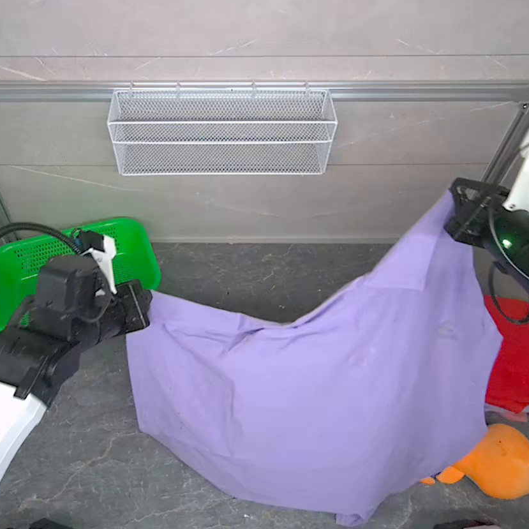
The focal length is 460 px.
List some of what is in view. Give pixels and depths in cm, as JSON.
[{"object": "white wire mesh shelf", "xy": [141, 138], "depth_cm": 89.7}]
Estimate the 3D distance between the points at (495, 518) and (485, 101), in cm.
80.6
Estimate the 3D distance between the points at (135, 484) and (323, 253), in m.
0.718
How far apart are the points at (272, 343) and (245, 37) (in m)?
0.573
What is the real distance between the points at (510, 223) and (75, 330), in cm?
49.8
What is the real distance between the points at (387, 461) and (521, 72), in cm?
79.6
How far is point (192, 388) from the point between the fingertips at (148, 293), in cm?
16.7
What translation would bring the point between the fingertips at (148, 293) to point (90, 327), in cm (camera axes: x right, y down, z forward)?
-4.6, 3.7, -16.0
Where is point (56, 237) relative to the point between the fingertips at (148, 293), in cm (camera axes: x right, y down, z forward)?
-9.4, -7.4, -14.1
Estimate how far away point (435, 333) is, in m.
0.692
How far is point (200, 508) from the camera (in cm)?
82.1
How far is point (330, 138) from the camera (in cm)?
89.2
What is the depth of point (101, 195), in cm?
114.2
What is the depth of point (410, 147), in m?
1.041
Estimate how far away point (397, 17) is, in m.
0.842
